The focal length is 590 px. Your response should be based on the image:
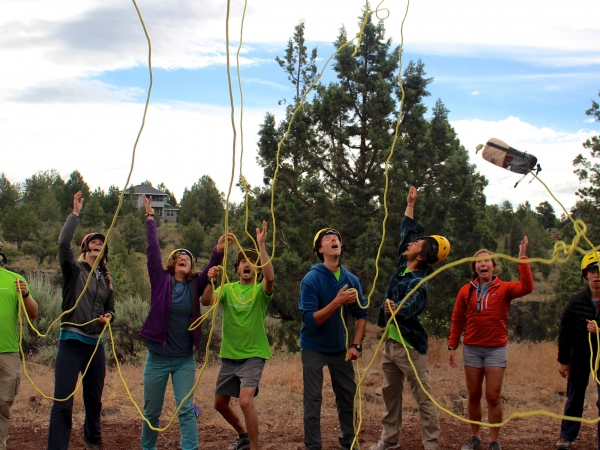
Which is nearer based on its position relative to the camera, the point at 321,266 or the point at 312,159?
the point at 321,266

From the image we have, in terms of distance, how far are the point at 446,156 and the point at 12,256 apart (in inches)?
1410

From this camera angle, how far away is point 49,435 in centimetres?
460

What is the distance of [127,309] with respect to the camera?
37.3 ft

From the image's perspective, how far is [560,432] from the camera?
17.8ft

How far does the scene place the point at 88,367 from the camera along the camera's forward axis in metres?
4.85

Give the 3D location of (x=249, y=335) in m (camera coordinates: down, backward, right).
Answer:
(0.89, -4.76, -0.40)

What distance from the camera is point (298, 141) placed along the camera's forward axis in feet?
45.1

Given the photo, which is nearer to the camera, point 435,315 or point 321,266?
point 321,266

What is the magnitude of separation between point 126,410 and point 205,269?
2707mm

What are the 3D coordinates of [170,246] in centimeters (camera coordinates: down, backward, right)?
(188, -5197, -1130)

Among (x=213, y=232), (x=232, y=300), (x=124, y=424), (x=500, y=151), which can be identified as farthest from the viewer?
(x=213, y=232)

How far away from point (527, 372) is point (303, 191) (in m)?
6.31

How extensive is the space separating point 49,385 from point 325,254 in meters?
4.65

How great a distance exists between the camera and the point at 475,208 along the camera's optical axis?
14.1 metres

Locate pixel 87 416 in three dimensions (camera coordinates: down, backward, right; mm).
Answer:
(1598, -4982, -1771)

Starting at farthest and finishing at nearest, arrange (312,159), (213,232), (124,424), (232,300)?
(213,232), (312,159), (124,424), (232,300)

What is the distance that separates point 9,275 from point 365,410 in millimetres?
4095

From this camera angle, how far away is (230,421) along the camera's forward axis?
4.99 metres

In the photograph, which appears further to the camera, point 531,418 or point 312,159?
point 312,159

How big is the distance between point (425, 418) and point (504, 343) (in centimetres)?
91

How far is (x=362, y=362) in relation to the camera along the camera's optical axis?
10.6 m

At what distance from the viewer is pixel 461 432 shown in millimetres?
5877
